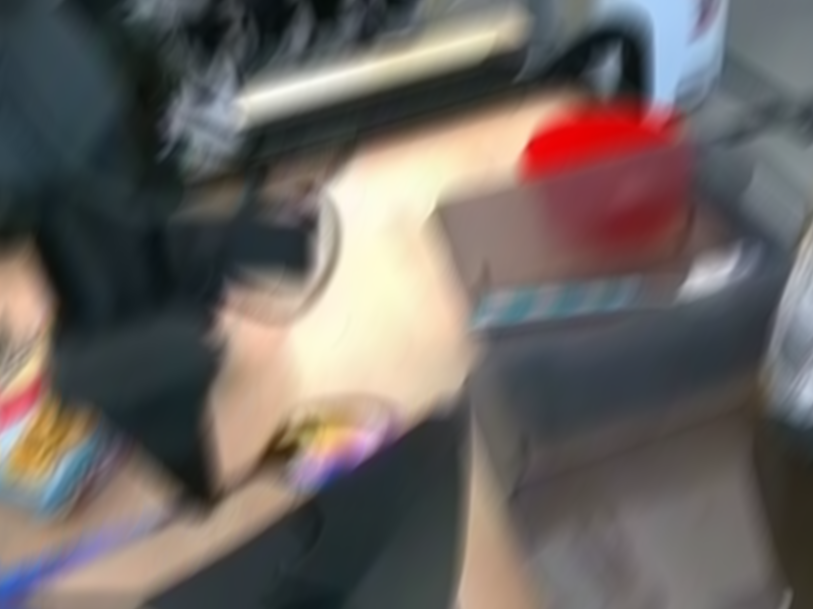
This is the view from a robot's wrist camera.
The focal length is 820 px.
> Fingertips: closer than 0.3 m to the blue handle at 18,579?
no
